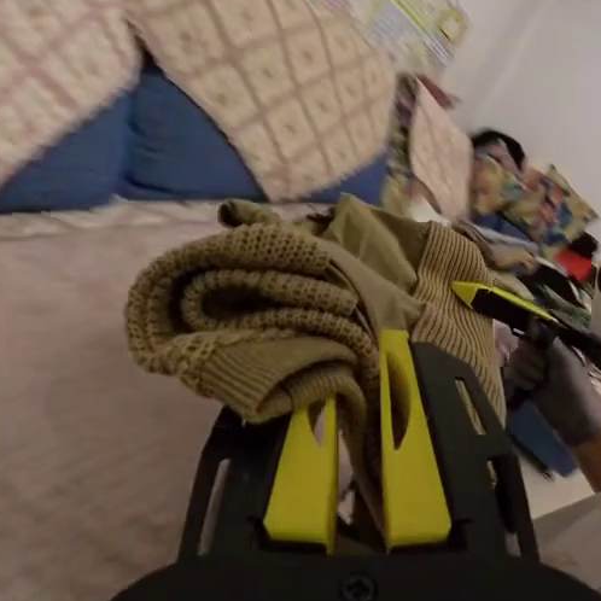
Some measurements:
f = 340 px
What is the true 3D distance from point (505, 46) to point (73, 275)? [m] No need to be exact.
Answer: about 6.3 metres
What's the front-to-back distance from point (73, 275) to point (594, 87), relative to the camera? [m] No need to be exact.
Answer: about 2.3 metres
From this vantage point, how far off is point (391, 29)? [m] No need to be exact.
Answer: about 2.9 metres
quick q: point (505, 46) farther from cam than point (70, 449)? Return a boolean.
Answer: true
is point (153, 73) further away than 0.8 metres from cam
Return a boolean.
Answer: true
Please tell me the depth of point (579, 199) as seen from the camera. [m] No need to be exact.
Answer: about 3.7 metres
